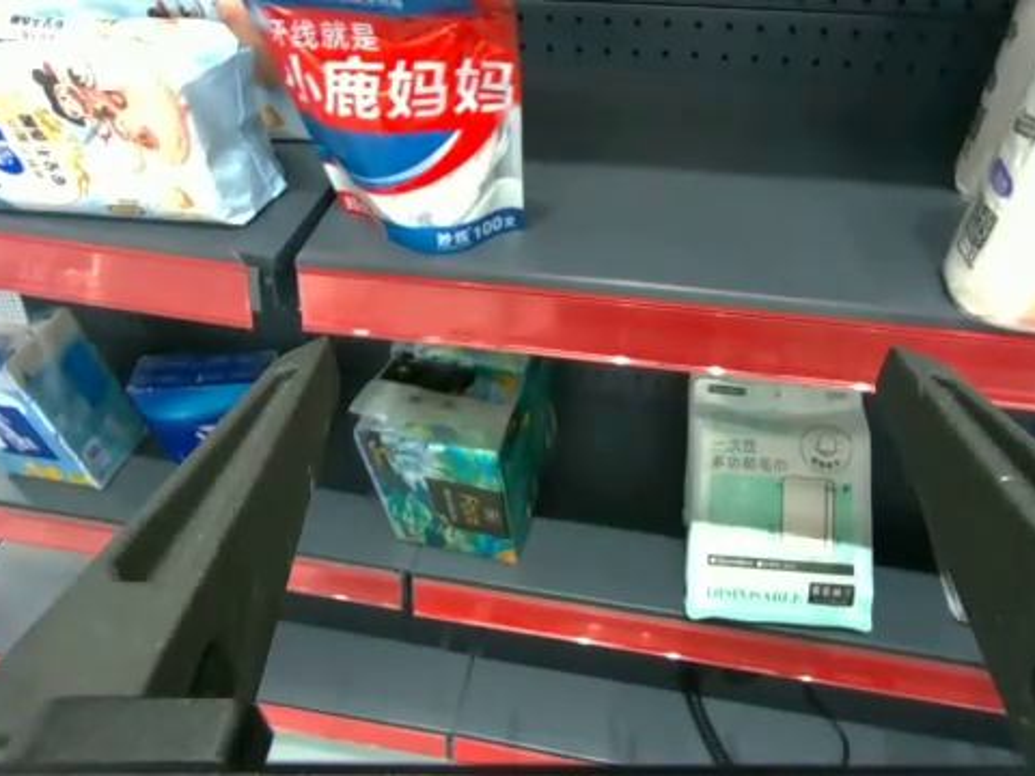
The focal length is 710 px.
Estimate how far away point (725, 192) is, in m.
0.473
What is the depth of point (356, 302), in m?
0.430
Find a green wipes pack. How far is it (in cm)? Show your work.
Location: (779, 466)
Edge pixels: (686, 504), (870, 504)
Size in the image = 870 - 686 = 184 px
True size: about 17.2 cm
Depth = focal length * true size / size in the image = 710 * 17.2 / 184 = 66.4 cm
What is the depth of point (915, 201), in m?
0.462
